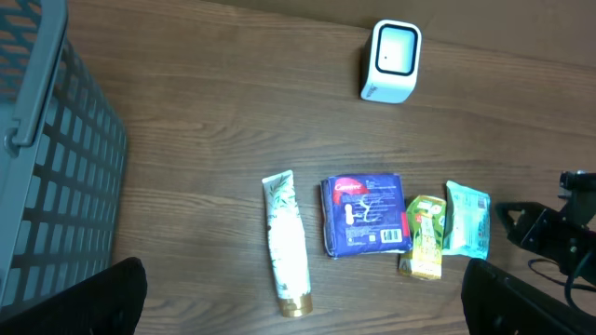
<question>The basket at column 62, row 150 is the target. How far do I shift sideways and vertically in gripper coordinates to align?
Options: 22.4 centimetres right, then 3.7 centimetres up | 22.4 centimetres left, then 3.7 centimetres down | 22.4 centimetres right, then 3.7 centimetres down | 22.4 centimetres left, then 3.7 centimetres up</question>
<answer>22.4 centimetres left, then 3.7 centimetres down</answer>
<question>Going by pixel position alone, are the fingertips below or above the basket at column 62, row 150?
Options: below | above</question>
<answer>below</answer>
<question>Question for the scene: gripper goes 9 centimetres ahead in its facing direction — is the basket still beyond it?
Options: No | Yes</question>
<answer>Yes</answer>
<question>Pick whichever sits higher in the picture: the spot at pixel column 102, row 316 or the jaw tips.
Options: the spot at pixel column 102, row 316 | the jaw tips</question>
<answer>the jaw tips</answer>
